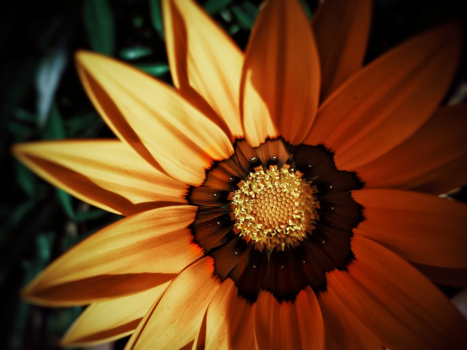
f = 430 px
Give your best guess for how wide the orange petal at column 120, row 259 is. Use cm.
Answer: 1.1
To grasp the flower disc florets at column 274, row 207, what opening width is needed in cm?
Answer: 1.7
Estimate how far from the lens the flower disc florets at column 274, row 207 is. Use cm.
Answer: 8.5
